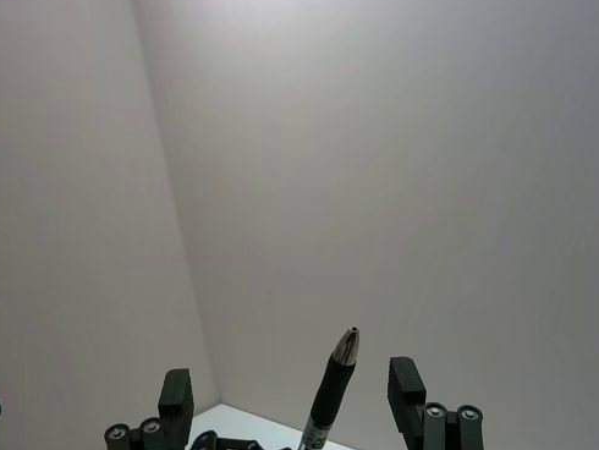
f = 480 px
Of pixel [106, 191] and pixel [273, 110], is the latter farther from the camera?
1) Yes
2) No
2
which is deeper pixel [443, 97] or pixel [62, 54]
1) pixel [62, 54]
2) pixel [443, 97]
1
Depth-wise, pixel [95, 159] or pixel [357, 97]: which comes first?
1) pixel [95, 159]
2) pixel [357, 97]
2
Find the distance between pixel [235, 87] and the camera.
1) 65.7 inches
2) 30.5 inches
3) 14.1 inches
2
How far are pixel [273, 110] and pixel [357, 97] from each other?
1) 6.1 inches
2) 4.2 inches
1
